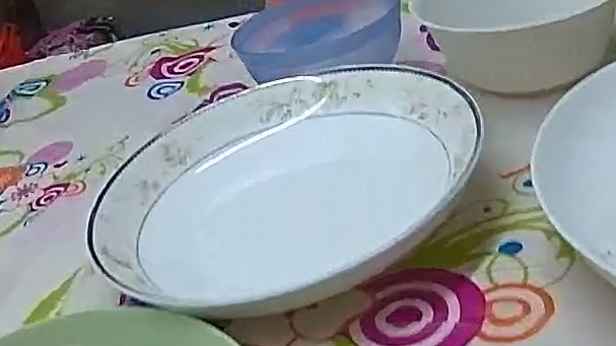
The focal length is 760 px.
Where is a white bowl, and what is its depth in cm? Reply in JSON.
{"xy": [488, 4], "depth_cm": 42.0}
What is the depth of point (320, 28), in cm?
46.4
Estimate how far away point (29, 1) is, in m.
1.731
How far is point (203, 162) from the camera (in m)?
0.378
